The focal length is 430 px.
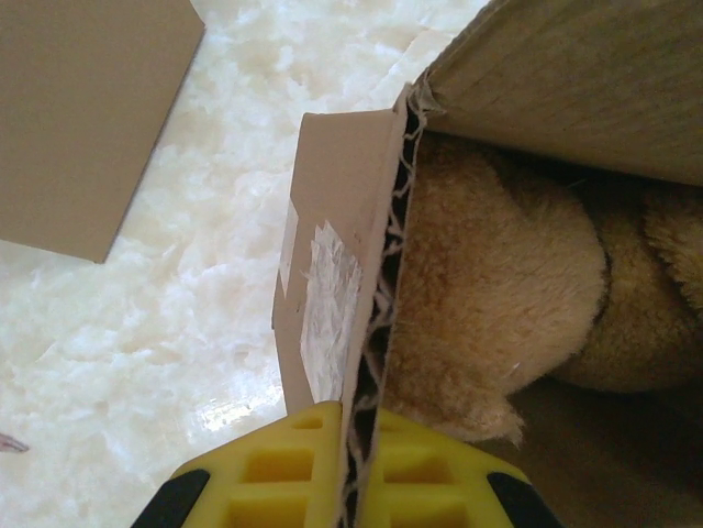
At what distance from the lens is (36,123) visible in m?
0.258

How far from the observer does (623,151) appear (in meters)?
0.120

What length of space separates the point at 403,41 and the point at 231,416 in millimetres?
351

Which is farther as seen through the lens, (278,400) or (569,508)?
(278,400)

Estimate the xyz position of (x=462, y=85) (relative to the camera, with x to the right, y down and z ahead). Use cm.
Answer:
(2.3, -3.5, 8.2)

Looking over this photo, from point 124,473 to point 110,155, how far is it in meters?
0.250

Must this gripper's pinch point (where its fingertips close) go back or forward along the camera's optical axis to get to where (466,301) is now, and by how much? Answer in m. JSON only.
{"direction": "forward", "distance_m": 0.051}

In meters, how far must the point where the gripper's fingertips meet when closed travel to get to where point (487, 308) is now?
0.076

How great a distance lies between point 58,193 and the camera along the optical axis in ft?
0.962

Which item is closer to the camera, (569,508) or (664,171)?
(664,171)

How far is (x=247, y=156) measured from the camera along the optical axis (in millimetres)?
373

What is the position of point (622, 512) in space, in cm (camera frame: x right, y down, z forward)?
(11.1, 9.8, 17.1)

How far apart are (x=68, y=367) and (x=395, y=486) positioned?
382 mm

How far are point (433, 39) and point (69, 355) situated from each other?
41.4 centimetres

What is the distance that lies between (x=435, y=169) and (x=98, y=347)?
1.084ft

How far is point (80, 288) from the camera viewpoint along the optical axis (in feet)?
1.197

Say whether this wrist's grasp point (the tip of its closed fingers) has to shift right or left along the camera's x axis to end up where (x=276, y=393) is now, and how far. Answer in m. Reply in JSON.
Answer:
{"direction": "left", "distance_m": 0.055}

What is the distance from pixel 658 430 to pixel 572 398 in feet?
0.128

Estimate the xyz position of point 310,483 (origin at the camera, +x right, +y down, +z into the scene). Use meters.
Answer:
(-0.005, 0.031, 0.061)

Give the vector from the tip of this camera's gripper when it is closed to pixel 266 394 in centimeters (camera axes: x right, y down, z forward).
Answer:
(-6.3, 6.7, 25.1)

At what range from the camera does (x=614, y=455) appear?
7.78 inches

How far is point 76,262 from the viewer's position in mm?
368

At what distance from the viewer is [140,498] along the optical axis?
0.338 metres

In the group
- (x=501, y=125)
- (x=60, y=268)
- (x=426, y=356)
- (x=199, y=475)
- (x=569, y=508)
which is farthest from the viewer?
(x=60, y=268)

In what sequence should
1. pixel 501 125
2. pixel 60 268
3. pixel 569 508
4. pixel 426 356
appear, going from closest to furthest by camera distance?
pixel 501 125, pixel 426 356, pixel 569 508, pixel 60 268

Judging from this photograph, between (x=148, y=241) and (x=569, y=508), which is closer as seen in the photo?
(x=569, y=508)

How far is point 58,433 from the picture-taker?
34.9 centimetres
